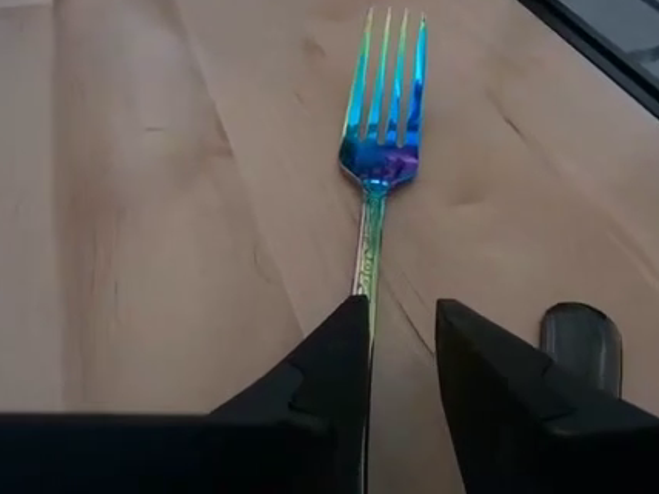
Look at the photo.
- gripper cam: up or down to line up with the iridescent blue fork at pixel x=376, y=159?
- In image space, the end effector points at the iridescent blue fork at pixel x=376, y=159 after moving up.
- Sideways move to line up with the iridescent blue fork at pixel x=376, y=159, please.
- The left/right displacement of the iridescent blue fork at pixel x=376, y=159 relative to the tool tip is 0.7 centimeters left.
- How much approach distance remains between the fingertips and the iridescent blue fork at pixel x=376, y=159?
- The approach-axis offset between the TCP and the iridescent blue fork at pixel x=376, y=159 is 4.1 centimeters.
